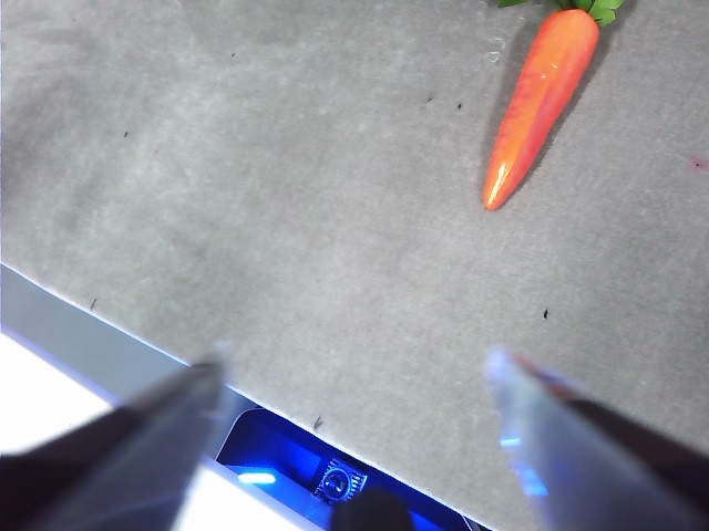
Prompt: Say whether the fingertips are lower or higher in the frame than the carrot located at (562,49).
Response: lower

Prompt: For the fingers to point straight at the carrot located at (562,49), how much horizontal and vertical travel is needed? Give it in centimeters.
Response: right: 12.8 centimeters and up: 8.5 centimeters

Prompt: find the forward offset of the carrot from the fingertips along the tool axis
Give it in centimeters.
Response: 23.5 centimeters

